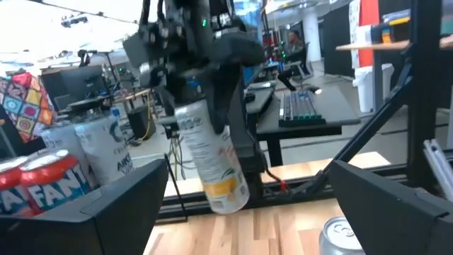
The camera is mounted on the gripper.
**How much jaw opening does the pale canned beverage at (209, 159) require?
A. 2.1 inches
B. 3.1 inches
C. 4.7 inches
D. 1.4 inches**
A

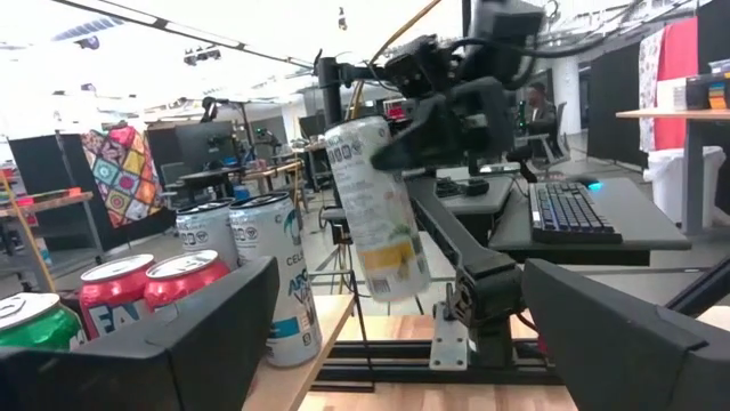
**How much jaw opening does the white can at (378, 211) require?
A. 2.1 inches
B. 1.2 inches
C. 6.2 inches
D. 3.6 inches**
A

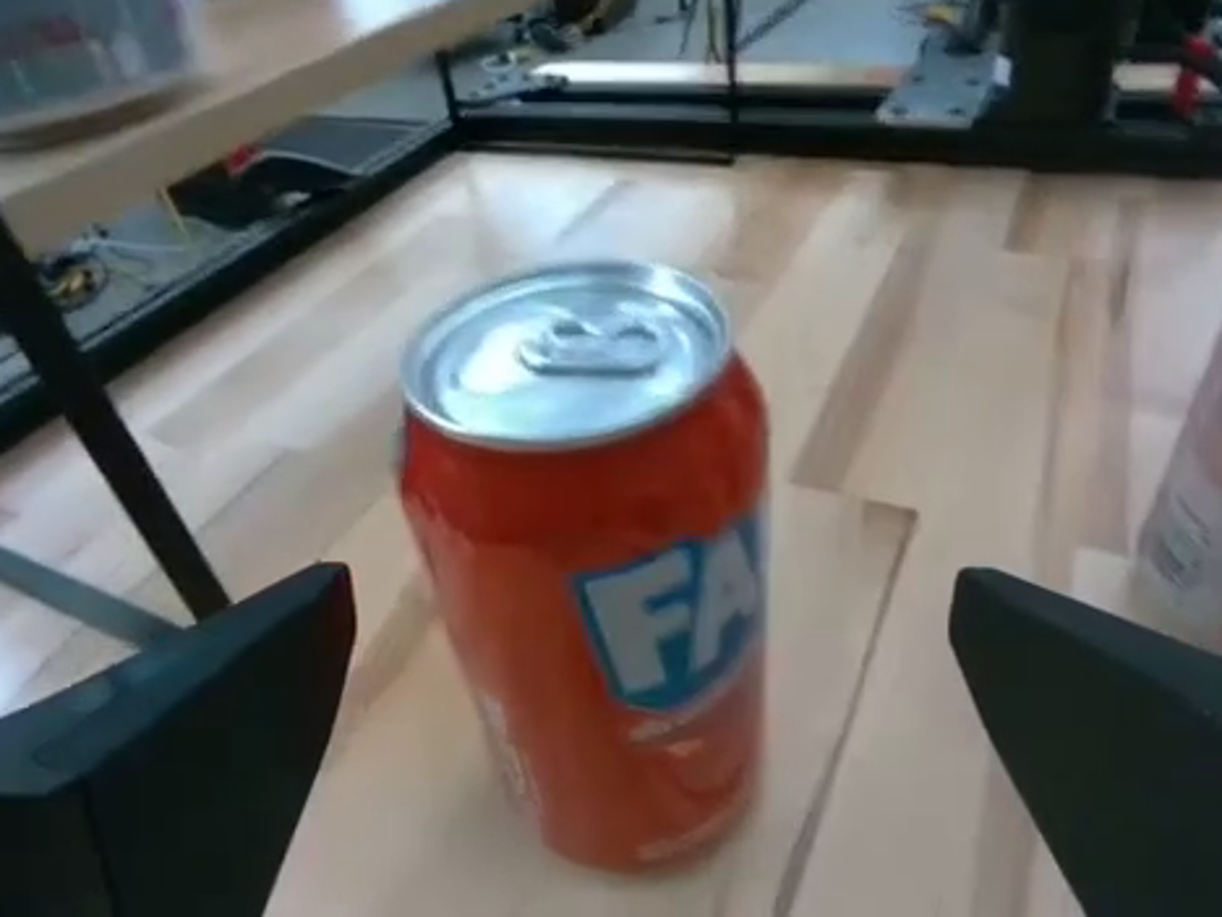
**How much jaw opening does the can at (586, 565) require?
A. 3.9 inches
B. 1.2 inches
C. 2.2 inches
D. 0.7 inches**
C

